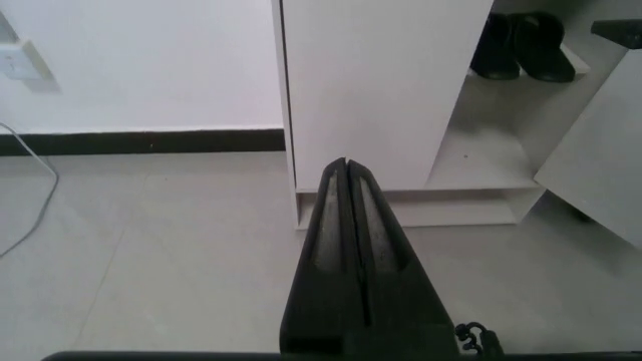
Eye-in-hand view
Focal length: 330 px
what is distance of the grey floor at column 150, row 262 to the camera
A: 39.4 cm
B: 12.6 cm
C: 22.3 cm
D: 69.7 cm
D
How far back from the lens is point column 388, row 53?
A: 28.9 cm
B: 44.0 cm
B
Would point column 357, row 115 be more than 30 cm from the camera in this shot?
A: Yes
B: No
A
how far away is the grey floor at column 150, row 262 from point column 37, row 104
A: 48.8 cm
B: 85.8 cm
A
Find the distance between point column 230, row 235 and point column 357, row 115.
A: 41.1 cm
B: 82.2 cm
C: 10.2 cm
D: 20.5 cm
A
Point column 173, row 272 — depth?
A: 68.2 cm
B: 38.6 cm
A
